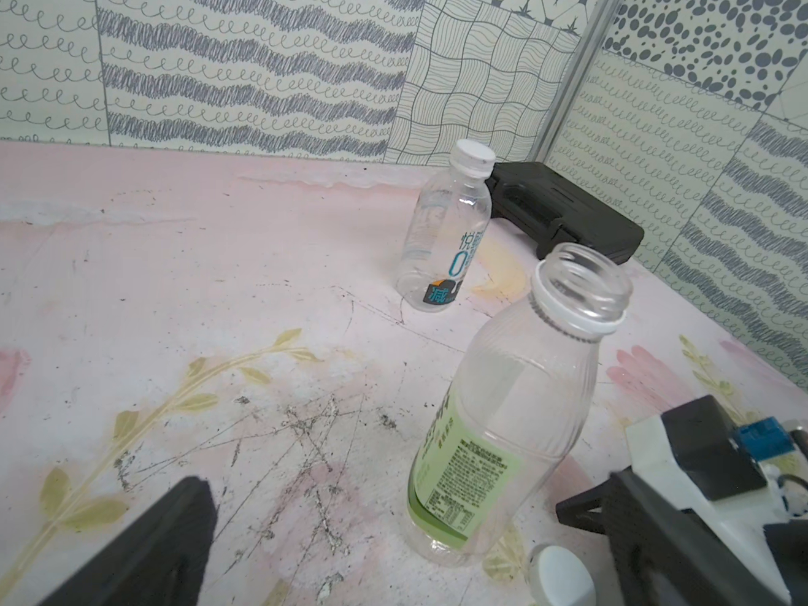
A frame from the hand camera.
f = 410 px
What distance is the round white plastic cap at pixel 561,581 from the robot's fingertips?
237 mm
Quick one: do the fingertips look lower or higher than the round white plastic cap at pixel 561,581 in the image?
higher
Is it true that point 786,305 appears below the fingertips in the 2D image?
no
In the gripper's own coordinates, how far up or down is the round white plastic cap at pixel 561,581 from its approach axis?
down 199 mm
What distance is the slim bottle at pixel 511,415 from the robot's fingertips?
104 mm
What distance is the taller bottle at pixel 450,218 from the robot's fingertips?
311 mm
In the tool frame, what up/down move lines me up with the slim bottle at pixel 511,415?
down 54 mm
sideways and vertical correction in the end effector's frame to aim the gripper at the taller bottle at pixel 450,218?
right 40 mm and down 53 mm
